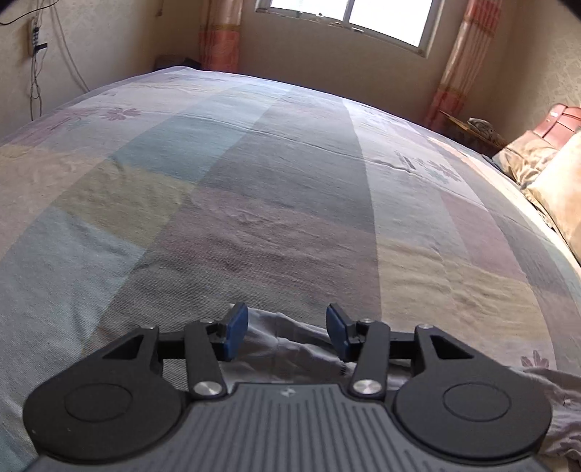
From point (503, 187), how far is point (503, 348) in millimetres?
833

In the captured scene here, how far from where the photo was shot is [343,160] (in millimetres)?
493

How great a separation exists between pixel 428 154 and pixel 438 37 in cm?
175.6

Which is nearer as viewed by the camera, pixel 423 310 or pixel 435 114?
pixel 423 310

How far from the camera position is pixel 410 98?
181.4 cm

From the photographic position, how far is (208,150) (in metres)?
0.42

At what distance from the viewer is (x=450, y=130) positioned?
5.206 ft

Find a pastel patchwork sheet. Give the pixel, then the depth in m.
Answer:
(254, 181), 0.372 m

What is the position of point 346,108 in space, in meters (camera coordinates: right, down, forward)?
(0.219, -0.508, 0.900)

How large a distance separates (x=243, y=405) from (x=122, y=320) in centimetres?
18.6

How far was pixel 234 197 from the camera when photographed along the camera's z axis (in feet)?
1.10

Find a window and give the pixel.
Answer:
(348, 18)

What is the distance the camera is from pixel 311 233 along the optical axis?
1.039ft

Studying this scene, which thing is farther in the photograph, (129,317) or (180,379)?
(129,317)

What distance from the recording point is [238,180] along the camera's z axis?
36.5 cm

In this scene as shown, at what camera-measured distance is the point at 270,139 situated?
1.632ft

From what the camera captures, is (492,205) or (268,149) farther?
(492,205)

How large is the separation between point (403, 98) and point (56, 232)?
2.33 metres

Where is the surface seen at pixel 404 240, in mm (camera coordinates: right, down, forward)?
(160, -6, 347)
